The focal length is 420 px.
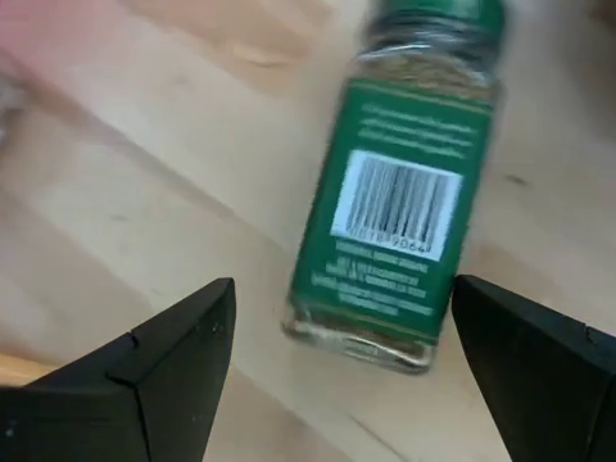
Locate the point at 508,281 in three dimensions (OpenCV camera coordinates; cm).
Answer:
(6.9, 1.7, 14.2)

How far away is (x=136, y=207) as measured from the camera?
16.5 centimetres

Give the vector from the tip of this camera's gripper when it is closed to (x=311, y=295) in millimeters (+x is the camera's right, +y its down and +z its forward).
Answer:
(-11, -1, 1)

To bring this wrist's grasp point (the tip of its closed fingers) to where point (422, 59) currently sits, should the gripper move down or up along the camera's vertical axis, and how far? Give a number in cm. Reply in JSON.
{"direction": "up", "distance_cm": 6.5}

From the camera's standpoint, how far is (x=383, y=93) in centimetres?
11.1

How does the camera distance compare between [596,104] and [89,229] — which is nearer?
[596,104]

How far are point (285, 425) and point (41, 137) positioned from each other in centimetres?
15.1

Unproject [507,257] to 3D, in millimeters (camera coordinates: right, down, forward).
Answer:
(69, 9, 143)

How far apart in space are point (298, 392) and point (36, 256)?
118mm

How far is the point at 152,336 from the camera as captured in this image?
0.236 ft

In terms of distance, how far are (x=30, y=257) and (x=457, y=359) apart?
16.9cm

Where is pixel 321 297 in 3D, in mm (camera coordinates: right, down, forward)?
(4, 17, 109)

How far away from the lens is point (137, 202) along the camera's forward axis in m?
0.17

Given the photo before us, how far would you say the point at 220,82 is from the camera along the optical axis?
164 mm

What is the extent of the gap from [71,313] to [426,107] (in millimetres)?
151

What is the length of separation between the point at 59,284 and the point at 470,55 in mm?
168

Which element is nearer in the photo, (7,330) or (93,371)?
(93,371)

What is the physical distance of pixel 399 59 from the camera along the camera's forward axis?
0.12 metres

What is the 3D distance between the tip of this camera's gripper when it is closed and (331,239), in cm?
1.7

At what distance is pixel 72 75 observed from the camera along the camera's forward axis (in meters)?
0.17

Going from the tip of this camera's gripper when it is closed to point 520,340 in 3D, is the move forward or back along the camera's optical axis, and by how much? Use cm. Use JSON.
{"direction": "back", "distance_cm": 3.1}

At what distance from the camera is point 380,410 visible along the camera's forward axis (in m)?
0.14

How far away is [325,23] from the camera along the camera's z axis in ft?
0.52

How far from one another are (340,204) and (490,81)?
54 mm

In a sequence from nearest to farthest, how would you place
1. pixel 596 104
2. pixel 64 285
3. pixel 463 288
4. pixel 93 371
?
pixel 93 371, pixel 463 288, pixel 596 104, pixel 64 285

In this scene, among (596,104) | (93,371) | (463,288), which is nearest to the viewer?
(93,371)

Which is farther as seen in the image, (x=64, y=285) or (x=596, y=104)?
(x=64, y=285)
